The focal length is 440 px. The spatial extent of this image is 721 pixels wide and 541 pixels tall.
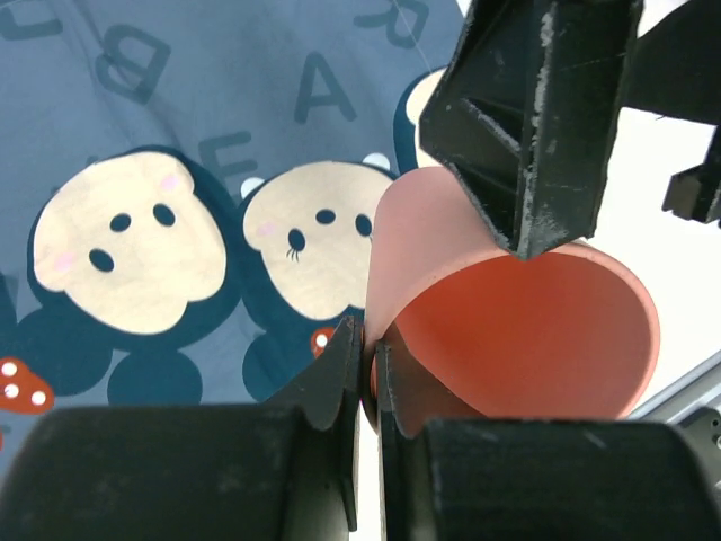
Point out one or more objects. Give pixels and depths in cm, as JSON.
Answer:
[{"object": "salmon-pink cup", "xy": [530, 339], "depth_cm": 17.4}]

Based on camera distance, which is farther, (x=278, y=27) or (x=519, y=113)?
(x=278, y=27)

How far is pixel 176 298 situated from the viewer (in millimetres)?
346

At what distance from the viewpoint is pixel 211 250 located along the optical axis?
0.35 metres

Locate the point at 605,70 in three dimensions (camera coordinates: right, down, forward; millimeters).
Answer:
(44, -37, 81)

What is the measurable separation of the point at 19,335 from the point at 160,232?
0.423ft

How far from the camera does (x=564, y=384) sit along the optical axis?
15.3 centimetres

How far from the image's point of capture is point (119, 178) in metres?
0.34

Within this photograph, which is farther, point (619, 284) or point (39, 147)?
point (39, 147)

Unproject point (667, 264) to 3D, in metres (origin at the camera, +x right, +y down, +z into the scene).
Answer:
(0.294, -0.007, 0.426)

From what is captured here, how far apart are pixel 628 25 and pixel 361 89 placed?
0.31m

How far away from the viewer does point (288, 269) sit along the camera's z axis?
0.36 metres

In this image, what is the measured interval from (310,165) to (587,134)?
0.29 meters

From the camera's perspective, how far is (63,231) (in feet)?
1.08

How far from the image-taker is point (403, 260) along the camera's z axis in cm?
13.1

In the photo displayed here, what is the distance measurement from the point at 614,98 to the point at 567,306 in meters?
0.09

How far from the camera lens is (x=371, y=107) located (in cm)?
36.6

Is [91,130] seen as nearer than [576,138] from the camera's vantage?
No
